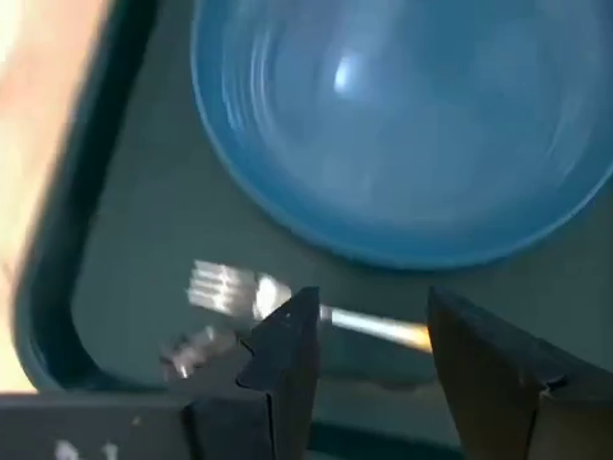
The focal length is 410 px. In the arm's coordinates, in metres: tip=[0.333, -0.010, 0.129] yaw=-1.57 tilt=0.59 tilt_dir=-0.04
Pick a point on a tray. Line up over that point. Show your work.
Tray: pixel (148, 210)
Where the gripper would land: (346, 324)
Gap right in the image ≈ -0.129 m
Gap up in the image ≈ 0.073 m
Image right, in the arm's axes = (cos(yaw), sin(yaw)) = (cos(-1.57), sin(-1.57)) = (0.001, -1.000)
Image up, in the arm's axes = (-sin(yaw), cos(yaw)) = (1.000, 0.001)
Move = gap right * image right + gap up * image up = -0.129 * (0.001, -1.000) + 0.073 * (1.000, 0.001) = (0.073, 0.129) m
Target = tip + move = (0.333, -0.010) + (0.073, 0.129) = (0.406, 0.119) m
Length of the move = sqrt(0.073^2 + 0.129^2) = 0.148 m
Already lined up (within 0.02 m)? 0.148 >= 0.02, so no
